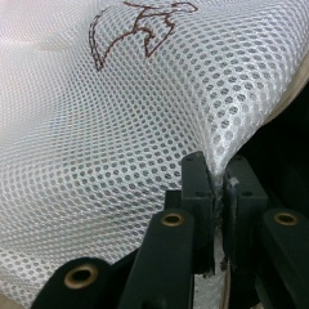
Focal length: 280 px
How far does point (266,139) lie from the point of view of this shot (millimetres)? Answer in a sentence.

Looking through the camera, point (266,139) is about 202 mm away.

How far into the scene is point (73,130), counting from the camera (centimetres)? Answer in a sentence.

The estimated depth of point (73,130) from the camera is 18.9 cm.

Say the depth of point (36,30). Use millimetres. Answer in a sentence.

Looking through the camera, point (36,30) is about 311 mm away.

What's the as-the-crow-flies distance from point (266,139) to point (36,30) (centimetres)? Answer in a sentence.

The direct distance between point (266,139) and point (36,30) works out to 26.4 cm.

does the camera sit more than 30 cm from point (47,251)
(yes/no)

No

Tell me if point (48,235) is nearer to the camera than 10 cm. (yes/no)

No

